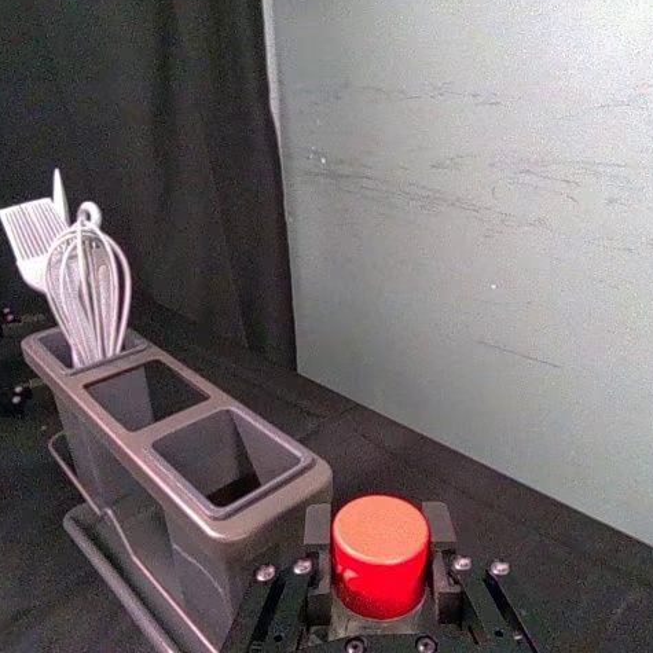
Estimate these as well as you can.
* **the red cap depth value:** 0.141 m
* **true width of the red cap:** 0.025 m
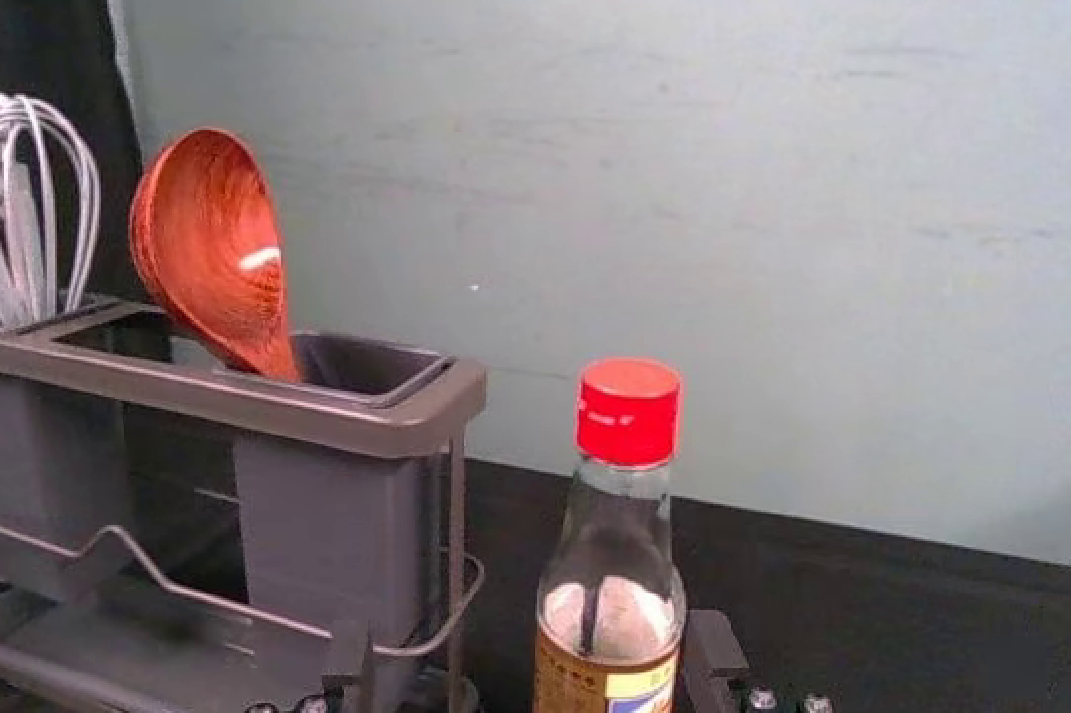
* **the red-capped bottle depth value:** 0.221 m
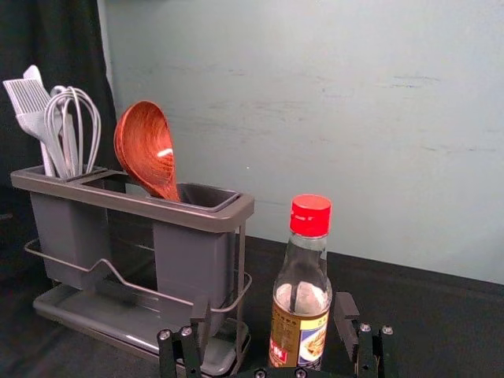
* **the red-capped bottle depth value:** 0.221 m
